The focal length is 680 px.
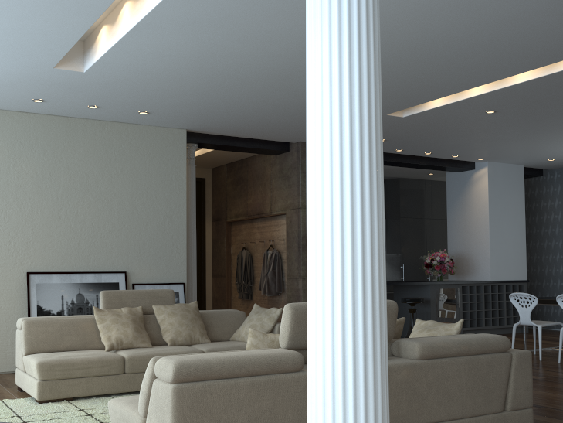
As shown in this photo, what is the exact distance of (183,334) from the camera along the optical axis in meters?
6.81

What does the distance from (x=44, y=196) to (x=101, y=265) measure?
1.06m

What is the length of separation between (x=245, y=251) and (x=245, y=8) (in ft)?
22.0

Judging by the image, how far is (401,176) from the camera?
45.2ft

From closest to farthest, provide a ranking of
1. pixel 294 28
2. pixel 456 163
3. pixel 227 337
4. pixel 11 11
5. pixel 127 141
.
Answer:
pixel 11 11, pixel 294 28, pixel 227 337, pixel 127 141, pixel 456 163

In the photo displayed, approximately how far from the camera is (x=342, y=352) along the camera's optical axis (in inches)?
55.7

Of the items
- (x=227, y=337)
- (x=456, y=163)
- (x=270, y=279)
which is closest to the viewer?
(x=227, y=337)

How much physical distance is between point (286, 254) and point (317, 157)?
8.68 meters

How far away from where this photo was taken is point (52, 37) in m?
5.48

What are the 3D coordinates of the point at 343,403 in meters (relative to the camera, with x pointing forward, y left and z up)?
(1.41, -0.13, -0.40)

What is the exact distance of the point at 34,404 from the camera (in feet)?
18.5

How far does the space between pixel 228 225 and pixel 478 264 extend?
4430 mm

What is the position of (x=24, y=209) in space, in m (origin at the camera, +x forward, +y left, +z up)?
(7.86, 2.97, 0.03)

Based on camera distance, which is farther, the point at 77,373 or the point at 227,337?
the point at 227,337

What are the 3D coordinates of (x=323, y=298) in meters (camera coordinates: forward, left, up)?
(1.44, -0.09, -0.18)

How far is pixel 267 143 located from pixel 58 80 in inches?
153

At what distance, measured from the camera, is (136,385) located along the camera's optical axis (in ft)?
20.1

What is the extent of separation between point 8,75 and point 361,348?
599 cm

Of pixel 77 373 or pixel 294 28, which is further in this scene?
pixel 77 373

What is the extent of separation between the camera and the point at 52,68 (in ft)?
20.6

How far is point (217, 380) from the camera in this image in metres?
3.35

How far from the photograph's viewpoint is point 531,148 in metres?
10.8

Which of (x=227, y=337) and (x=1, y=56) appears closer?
(x=1, y=56)
